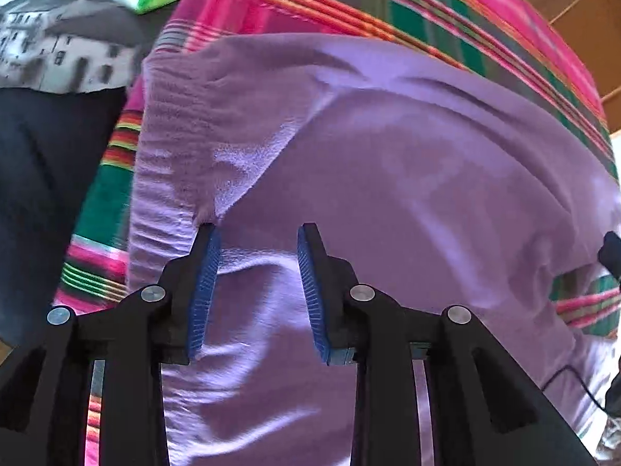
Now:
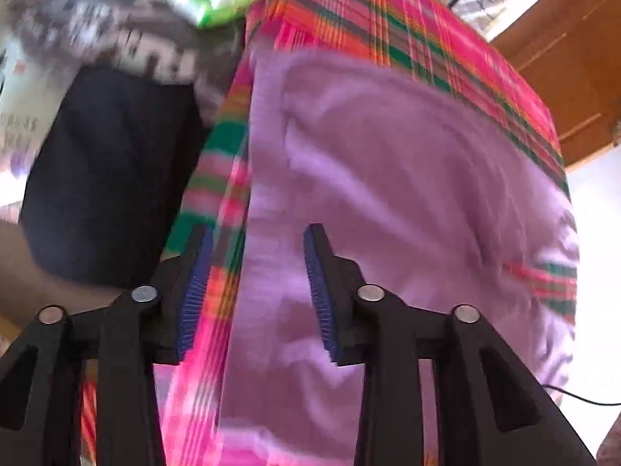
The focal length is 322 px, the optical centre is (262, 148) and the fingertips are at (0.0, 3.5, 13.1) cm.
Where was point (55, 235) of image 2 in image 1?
out of view
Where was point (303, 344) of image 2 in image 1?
out of view
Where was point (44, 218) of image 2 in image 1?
out of view
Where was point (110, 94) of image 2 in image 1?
[14, 122]
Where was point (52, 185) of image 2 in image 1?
out of view
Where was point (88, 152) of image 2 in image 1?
[1, 191]
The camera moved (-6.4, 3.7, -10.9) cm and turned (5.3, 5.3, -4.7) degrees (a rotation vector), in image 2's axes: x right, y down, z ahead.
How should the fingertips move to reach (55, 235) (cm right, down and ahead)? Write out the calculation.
Same point in image 1: out of view, so can't triangulate
Depth ≈ 25.1 cm
Right of the camera ≈ -19.6 cm
Down from the camera ≈ 8.3 cm
Offset = (right, down, depth) - fingertips = (-19.6, 8.3, 25.1) - (0.0, 3.5, 13.1) = (-19.6, 4.8, 12.0) cm
Between the fingers? no
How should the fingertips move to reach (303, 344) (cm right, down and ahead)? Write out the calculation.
Same point in image 1: out of view, so can't triangulate
Depth ≈ 17.8 cm
Right of the camera ≈ 2.6 cm
Down from the camera ≈ 12.6 cm
Offset = (right, down, depth) - fingertips = (2.6, 12.6, 17.8) - (0.0, 3.5, 13.1) = (2.6, 9.1, 4.7) cm
Between the fingers? no
